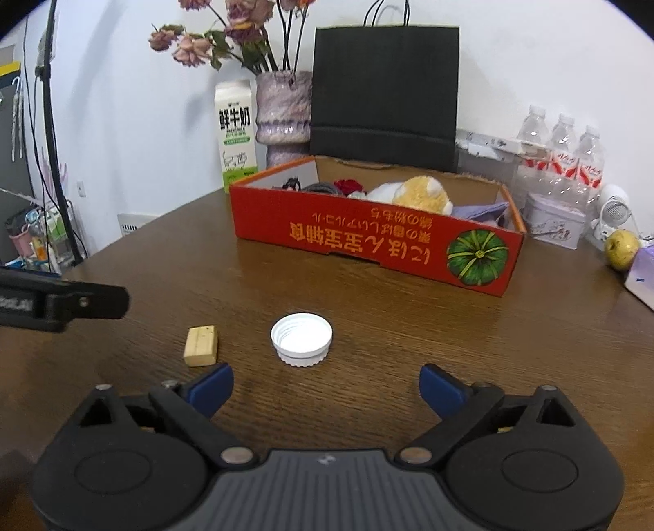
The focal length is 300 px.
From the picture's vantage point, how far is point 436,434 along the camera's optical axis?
0.209ft

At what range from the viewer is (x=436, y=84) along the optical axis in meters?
0.359

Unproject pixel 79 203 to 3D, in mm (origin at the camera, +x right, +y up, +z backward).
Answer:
(-1304, 479, -1141)

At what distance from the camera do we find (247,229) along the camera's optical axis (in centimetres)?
35.6

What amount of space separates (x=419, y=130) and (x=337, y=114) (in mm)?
142

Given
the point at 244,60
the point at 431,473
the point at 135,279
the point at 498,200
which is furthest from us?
the point at 244,60

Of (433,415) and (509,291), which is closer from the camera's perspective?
(433,415)

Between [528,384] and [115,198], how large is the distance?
1381 millimetres

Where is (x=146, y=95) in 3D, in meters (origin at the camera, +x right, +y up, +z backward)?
(-0.573, 0.632, -0.679)

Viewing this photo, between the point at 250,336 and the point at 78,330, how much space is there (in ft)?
0.602

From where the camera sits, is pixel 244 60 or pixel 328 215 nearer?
pixel 328 215

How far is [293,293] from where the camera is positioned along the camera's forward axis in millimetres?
272

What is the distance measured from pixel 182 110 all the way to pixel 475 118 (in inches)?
29.52

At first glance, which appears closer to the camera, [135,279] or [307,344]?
[307,344]

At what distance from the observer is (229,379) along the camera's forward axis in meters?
0.124

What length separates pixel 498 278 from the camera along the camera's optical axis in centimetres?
25.4

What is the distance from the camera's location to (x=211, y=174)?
756 millimetres

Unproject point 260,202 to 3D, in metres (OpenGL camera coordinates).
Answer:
(-0.075, 0.103, -0.325)

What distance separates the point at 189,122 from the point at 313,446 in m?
0.868

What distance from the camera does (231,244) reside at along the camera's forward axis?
1.176 ft

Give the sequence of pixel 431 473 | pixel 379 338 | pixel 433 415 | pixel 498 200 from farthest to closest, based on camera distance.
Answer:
pixel 498 200
pixel 379 338
pixel 433 415
pixel 431 473

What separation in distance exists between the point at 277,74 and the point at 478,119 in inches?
14.83

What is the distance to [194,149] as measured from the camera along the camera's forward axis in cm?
73.1
